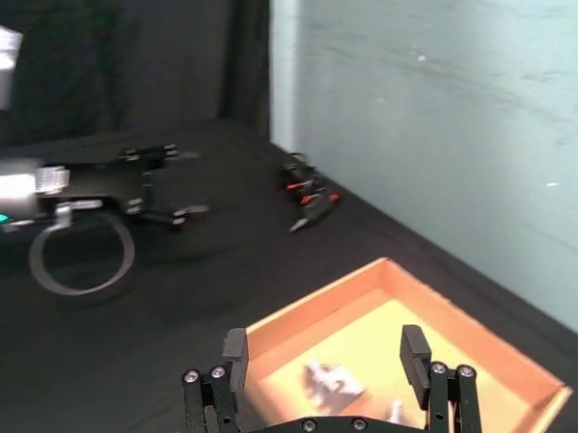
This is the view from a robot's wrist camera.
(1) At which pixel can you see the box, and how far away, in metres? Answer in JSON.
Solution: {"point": [316, 311], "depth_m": 0.382}
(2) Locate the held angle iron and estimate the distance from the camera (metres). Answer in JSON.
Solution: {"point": null, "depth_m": null}
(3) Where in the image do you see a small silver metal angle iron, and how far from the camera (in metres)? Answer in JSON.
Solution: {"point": null, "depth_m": null}
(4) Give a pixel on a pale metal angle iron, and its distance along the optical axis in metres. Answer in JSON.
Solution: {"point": null, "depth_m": null}
